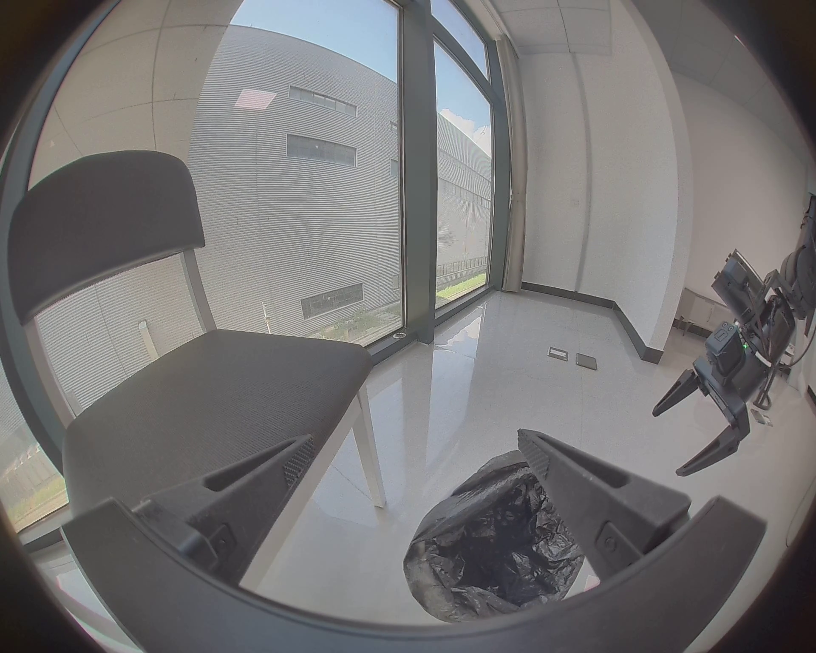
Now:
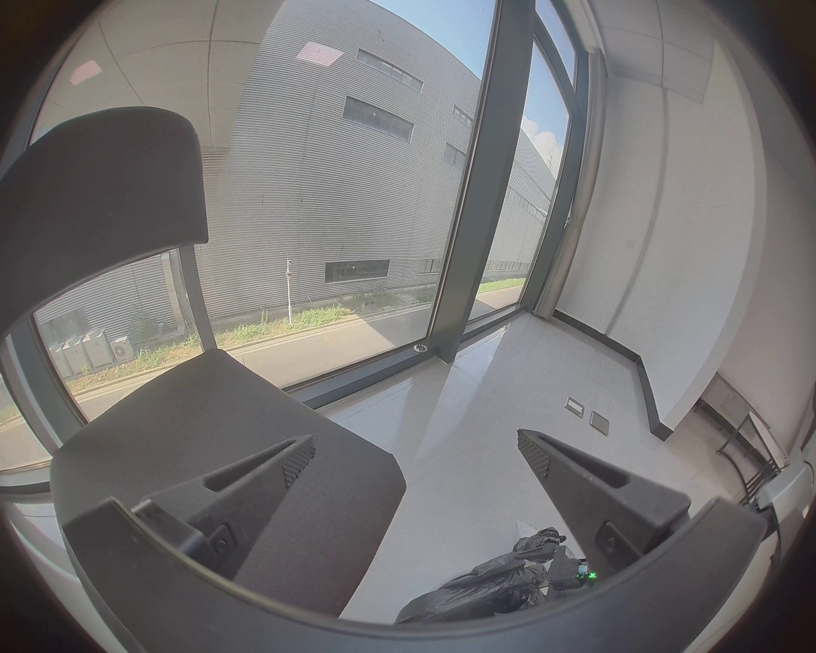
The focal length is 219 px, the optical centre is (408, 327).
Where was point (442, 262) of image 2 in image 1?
[400, 263]
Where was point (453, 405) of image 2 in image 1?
[442, 376]
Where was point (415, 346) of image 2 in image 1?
[393, 335]
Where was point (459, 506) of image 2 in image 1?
[467, 455]
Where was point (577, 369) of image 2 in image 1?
[554, 325]
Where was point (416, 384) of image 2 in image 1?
[405, 368]
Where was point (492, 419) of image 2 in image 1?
[481, 379]
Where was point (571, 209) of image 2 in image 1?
[511, 188]
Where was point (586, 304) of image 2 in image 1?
[550, 269]
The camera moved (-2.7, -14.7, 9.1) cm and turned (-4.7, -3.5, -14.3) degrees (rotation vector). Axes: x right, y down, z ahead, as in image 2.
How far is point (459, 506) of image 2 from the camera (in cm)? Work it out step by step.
Match in image 1: (467, 455)
Lens distortion: too large to triangulate
Depth by eye ~ 51.5 cm
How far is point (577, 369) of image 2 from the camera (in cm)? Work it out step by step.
Match in image 1: (554, 325)
Lens distortion: too large to triangulate
Depth by eye ~ 129.0 cm
